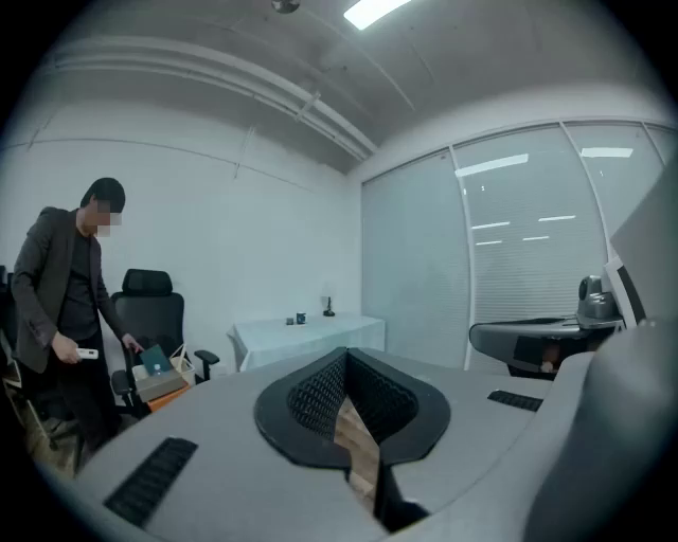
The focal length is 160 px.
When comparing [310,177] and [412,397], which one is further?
[310,177]

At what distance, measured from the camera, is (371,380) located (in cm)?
7.9

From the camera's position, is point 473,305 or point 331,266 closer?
point 473,305

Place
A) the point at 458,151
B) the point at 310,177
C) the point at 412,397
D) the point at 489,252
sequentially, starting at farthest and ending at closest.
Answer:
1. the point at 310,177
2. the point at 458,151
3. the point at 489,252
4. the point at 412,397

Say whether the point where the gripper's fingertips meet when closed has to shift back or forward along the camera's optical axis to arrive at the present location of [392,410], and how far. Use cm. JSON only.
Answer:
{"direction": "back", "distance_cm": 4.8}

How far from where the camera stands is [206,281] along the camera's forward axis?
0.98 meters

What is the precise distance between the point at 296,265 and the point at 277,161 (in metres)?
1.09

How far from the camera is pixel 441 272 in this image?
3.858 ft

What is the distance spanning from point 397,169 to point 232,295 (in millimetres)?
1976

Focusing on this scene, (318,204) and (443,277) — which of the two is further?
(318,204)

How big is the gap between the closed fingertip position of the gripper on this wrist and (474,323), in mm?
1327

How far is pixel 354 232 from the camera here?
1.86 metres

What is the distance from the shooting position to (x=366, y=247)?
1.74 meters

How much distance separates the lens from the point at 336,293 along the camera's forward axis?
1.85 meters

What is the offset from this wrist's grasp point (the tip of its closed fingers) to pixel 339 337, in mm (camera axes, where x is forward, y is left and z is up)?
(990, 26, -428)

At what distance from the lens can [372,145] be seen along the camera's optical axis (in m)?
1.60

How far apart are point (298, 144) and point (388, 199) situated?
1.22 m

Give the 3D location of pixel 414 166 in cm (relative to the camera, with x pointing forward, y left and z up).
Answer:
(135.8, -72.6, 104.0)

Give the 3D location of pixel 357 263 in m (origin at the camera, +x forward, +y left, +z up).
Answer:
(1.803, -0.176, 0.084)

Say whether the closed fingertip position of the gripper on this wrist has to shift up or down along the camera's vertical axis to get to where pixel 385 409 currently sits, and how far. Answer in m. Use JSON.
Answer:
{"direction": "down", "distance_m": 0.019}

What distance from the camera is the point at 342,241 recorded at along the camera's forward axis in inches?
77.26

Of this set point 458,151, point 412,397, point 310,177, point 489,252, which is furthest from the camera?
point 310,177

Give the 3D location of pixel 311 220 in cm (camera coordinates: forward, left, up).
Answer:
(166.1, 32.3, 53.6)

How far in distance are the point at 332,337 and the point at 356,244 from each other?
3.677ft

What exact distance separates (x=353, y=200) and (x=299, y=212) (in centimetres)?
73.7

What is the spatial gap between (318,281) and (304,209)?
78.1cm

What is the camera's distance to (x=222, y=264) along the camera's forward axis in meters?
1.08
